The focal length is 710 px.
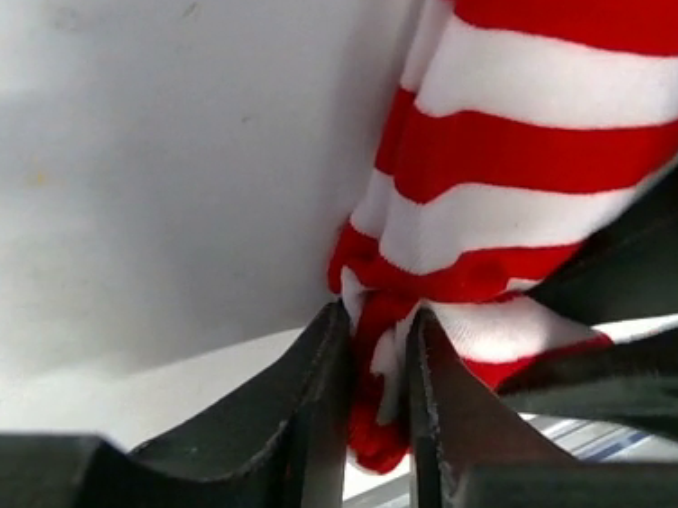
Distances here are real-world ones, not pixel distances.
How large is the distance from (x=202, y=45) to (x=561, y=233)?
9.0 cm

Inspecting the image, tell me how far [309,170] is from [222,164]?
0.02 meters

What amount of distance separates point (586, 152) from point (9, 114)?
99mm

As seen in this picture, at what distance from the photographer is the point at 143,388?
14.5 cm

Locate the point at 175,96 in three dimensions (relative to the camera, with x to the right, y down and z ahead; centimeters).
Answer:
(-2.2, -2.2, 9.8)

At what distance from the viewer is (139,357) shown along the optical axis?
0.14m

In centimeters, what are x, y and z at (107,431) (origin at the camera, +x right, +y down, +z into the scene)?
(-4.7, 3.7, 15.1)

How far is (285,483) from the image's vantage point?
0.07 m

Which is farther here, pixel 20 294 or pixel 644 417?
pixel 644 417

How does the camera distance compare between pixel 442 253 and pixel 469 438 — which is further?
pixel 442 253

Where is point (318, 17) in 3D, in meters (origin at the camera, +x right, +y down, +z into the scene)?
(-0.003, -0.033, 0.098)

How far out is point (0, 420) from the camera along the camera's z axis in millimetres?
133

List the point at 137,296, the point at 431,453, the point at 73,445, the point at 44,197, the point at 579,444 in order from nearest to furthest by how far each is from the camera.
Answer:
the point at 73,445
the point at 431,453
the point at 44,197
the point at 137,296
the point at 579,444

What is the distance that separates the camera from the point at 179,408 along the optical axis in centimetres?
15.8

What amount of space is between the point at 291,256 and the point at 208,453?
6.4cm

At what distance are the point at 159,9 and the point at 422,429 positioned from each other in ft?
0.20

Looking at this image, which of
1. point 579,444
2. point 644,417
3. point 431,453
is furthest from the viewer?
point 579,444

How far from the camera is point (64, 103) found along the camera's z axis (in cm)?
9.2

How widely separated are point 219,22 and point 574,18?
0.189 ft

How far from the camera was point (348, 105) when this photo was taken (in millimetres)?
113

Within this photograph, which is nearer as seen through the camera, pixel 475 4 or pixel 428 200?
pixel 475 4

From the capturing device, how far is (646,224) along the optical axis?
148mm

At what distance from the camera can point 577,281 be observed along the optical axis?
165mm
